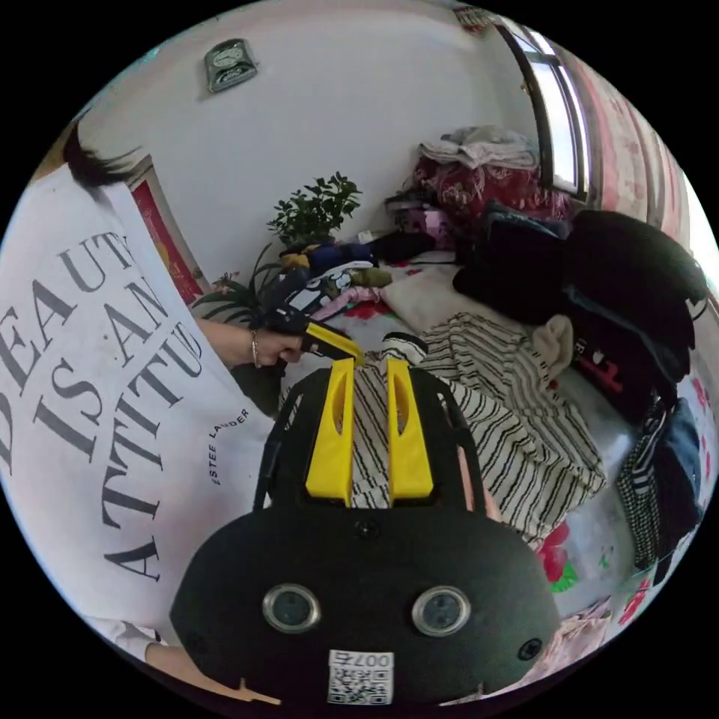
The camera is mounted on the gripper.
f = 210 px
Now find how far the point at (377, 214) is from the point at (328, 210). Answer in centimetres. Tell me briefly.

Approximately 55.5 cm.

For this image, is the camera closer to the point at (420, 186) or not, when compared with the point at (534, 435)? Reply YES or NO.

NO.

Which is nearest the camera out of the point at (522, 317) and the point at (377, 214)? Answer in a sentence.

The point at (522, 317) is closest.

If you measured straight from the point at (522, 317) to the point at (407, 466) with a ruler, what would you get? Answer in centimetres. Answer in a sentence.

They're about 62.0 cm apart.

Measure the point at (534, 435) to the point at (498, 474), straight line. Answer in centimetres. Answer in a sentence.

The distance is about 13.0 cm.

Is the point at (407, 466) in front of the point at (328, 210), as seen from the camera? Reply YES or NO.

YES.

The point at (498, 474) is how far from the camera? Answer in centimetres. Answer in a sentence.

I'd say 29.0 cm.

